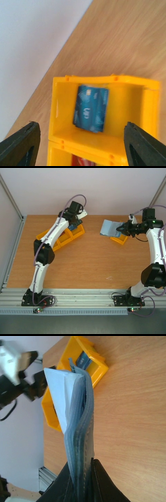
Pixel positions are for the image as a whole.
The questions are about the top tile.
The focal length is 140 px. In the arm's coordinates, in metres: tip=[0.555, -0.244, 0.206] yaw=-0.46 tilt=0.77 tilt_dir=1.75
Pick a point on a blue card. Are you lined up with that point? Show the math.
Blue card: at (91, 109)
Spot straight below the gripper: (131, 112)
Error right in the image ≈ -0.076 m
Error up in the image ≈ 0.004 m
Image right, in the arm's axes = (cos(yaw), sin(yaw)) = (cos(-0.46), sin(-0.46)) = (0.896, -0.444)
Image up, in the arm's axes = (-sin(yaw), cos(yaw)) = (0.444, 0.896)
Move = error right × image right + error up × image up = -0.076 × (0.896, -0.444) + 0.004 × (0.444, 0.896) = (-0.066, 0.037) m
Target = tip + move = (0.555, -0.244) + (-0.066, 0.037) = (0.489, -0.207) m
Length of the move = √((-0.066)² + 0.037²) = 0.076 m
Lined up (within 0.02 m)? 0.076 ≥ 0.02, so no
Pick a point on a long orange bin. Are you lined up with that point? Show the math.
Long orange bin: at (151, 103)
Spot straight below the gripper: (131, 112)
Error right in the image ≈ 0.036 m
Error up in the image ≈ 0.017 m
Image right, in the arm's axes = (cos(yaw), sin(yaw)) = (cos(-0.46), sin(-0.46)) = (0.896, -0.444)
Image up, in the arm's axes = (-sin(yaw), cos(yaw)) = (0.444, 0.896)
Move = error right × image right + error up × image up = 0.036 × (0.896, -0.444) + 0.017 × (0.444, 0.896) = (0.040, -0.001) m
Target = tip + move = (0.555, -0.244) + (0.040, -0.001) = (0.595, -0.245) m
Length of the move = √(0.040² + (-0.001)²) = 0.040 m
Lined up (within 0.02 m)? 0.040 ≥ 0.02, so no
